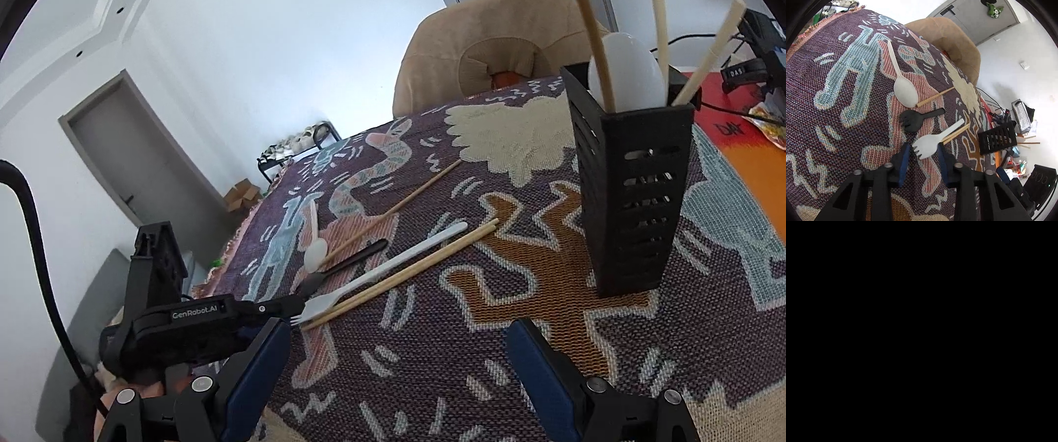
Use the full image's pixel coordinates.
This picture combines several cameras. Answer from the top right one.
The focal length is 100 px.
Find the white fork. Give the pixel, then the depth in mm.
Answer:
(928, 145), 136 mm

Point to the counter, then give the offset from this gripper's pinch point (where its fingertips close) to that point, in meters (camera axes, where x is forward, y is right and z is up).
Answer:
(837, 136), offset (-0.054, -0.084, 0.017)

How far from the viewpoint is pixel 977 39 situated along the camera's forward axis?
1141mm

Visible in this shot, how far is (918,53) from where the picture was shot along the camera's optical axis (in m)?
0.24

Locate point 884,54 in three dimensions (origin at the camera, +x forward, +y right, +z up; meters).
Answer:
(0.156, -0.070, 0.117)

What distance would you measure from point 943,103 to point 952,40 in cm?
51.7

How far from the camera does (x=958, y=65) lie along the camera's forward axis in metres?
0.56

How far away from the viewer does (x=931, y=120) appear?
17.5 centimetres

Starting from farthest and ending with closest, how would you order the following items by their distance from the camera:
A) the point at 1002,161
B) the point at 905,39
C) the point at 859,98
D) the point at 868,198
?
the point at 1002,161 → the point at 905,39 → the point at 859,98 → the point at 868,198

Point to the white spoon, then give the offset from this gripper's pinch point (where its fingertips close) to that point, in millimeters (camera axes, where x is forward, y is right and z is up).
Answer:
(905,93), offset (21, -26, 72)

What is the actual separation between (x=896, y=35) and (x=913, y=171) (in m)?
0.31

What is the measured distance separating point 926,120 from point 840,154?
131mm

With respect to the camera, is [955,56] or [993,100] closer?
[955,56]

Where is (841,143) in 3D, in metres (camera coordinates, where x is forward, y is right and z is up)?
(0.077, -0.080, -0.024)

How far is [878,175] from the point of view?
64mm

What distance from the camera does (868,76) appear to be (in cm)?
12.2

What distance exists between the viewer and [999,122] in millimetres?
526

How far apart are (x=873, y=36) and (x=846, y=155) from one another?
223 millimetres

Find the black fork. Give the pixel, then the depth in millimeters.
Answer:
[913, 119], 144 millimeters

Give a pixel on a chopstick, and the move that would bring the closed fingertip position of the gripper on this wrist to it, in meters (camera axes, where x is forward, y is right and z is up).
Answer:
[956, 134], offset (0.076, 0.069, 0.001)

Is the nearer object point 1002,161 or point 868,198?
point 868,198

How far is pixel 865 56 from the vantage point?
0.411 ft
